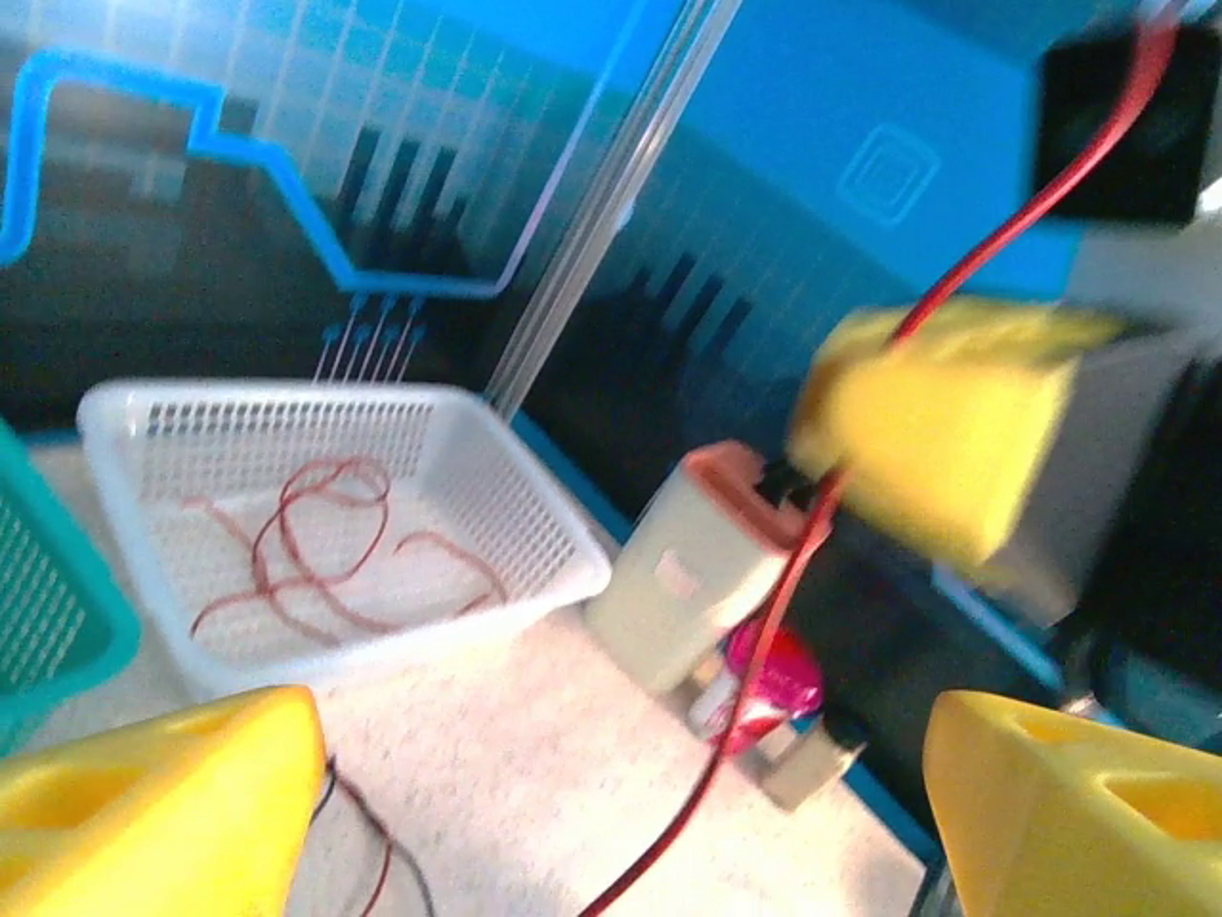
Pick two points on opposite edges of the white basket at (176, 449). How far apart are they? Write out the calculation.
Actual size ~ 35.2 cm
Edges: (118, 543), (569, 502)
Size in the image = sqrt((569 - 118)**2 + (543 - 502)**2) = 453 px
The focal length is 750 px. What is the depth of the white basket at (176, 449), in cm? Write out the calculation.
Depth = focal length * actual size / size in the image = 750 * 35.2 / 453 = 58.3 cm
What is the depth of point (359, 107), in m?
0.602
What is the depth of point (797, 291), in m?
0.765
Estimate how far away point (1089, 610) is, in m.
0.156
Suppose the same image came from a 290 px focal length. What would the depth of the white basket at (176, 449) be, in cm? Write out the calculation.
Depth = focal length * actual size / size in the image = 290 * 35.2 / 453 = 22.5 cm
